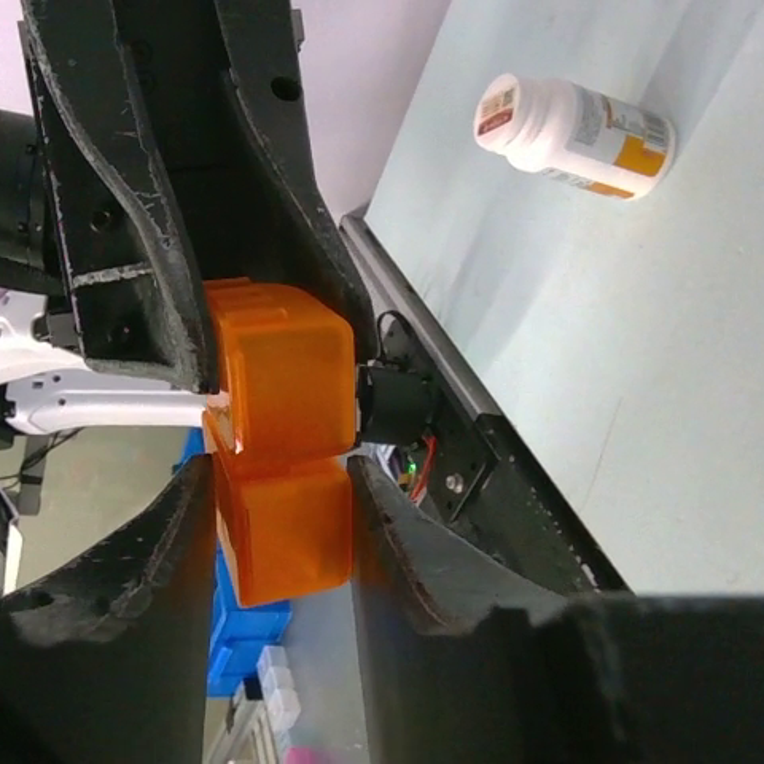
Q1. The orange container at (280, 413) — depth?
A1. 119 mm

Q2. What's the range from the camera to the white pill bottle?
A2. 358 mm

